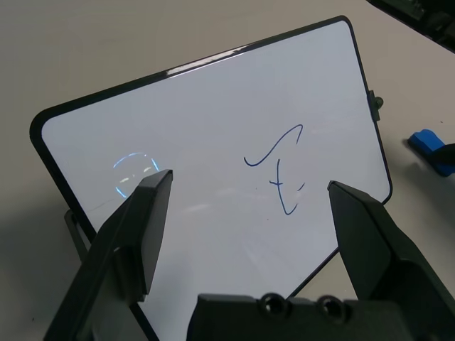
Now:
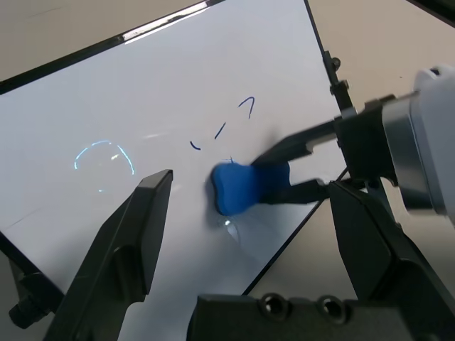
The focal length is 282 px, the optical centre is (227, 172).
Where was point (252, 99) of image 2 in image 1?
[300, 126]
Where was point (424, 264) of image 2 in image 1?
on the gripper
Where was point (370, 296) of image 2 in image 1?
on the gripper
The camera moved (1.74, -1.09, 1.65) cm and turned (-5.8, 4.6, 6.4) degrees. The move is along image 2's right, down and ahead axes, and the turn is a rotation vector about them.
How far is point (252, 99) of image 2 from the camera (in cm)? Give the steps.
In image 1: (300, 126)
Lens distortion: small
Without the rotation = (300, 126) rotated by (5.8, -4.6, -6.4) degrees = (271, 90)
Parallax in x = 271 - 252 = 19 px
Pixels from centre = 271 - 227 = 44 px
Depth = (focal length * move right - pixels from centre * move ahead) / parallax = (282 * 1.74 - 44 * 1.65) / 19 = (490.68 - 72.6) / 19 = 418.08 / 19 = 22.0 cm
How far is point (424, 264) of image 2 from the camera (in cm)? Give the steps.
In image 1: it moves with the camera, so can't triangulate
Estimated depth: about 7.5 cm
